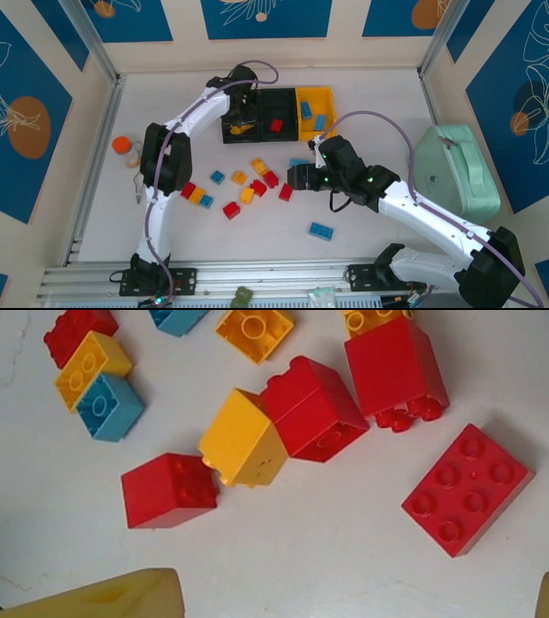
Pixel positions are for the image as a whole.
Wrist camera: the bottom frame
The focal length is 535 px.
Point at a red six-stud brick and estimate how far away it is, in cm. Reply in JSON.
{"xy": [467, 488], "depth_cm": 22.2}
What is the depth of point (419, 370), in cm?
22.8
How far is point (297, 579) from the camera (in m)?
0.274
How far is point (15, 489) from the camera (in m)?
0.402
